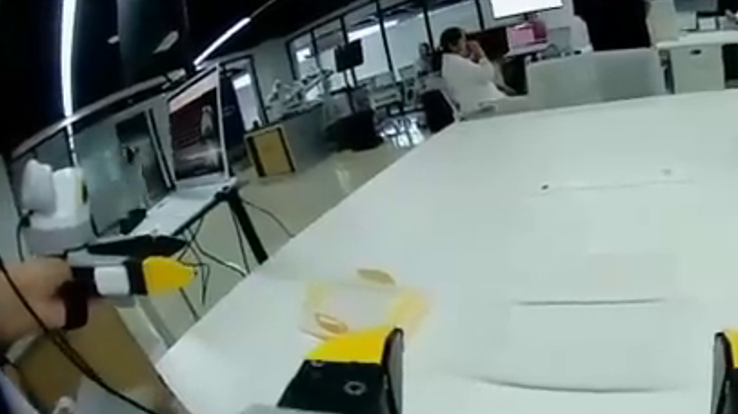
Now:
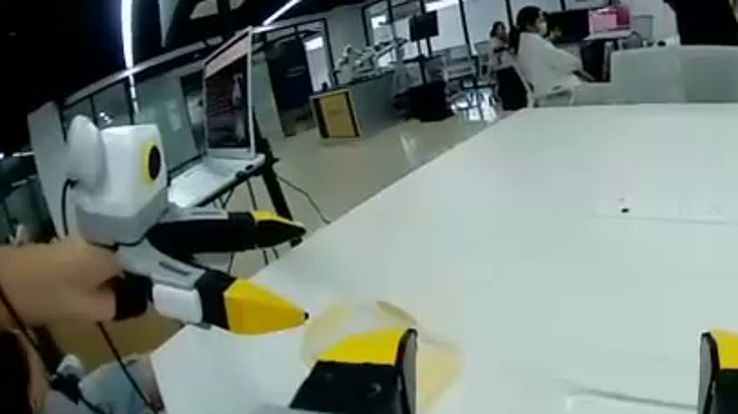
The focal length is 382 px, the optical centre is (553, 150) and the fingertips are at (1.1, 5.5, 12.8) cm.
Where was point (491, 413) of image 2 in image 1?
[459, 327]
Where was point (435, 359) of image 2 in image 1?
[410, 303]
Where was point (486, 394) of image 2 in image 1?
[453, 317]
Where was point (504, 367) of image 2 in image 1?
[464, 297]
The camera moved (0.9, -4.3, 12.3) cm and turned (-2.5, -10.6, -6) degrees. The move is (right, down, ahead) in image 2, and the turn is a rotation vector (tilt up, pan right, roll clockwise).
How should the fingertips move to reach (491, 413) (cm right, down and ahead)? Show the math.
In image 1: (459, 327)
Lens distortion: too large to triangulate
Estimated depth ≈ 24.0 cm
Right of the camera ≈ -4.7 cm
Down from the camera ≈ 20.2 cm
Offset = (right, down, depth) - fingertips = (-4.7, 20.2, 24.0) - (1.1, 5.5, 12.8) = (-5.8, 14.7, 11.2) cm
Between the fingers? no
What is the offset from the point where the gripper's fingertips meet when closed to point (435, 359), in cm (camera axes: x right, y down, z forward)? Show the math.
In image 1: (410, 303)
Lens distortion: too large to triangulate
Estimated depth ≈ 29.8 cm
Right of the camera ≈ -10.7 cm
Down from the camera ≈ 19.1 cm
Offset = (right, down, depth) - fingertips = (-10.7, 19.1, 29.8) - (1.1, 5.5, 12.8) = (-11.8, 13.6, 17.0) cm
Between the fingers? no
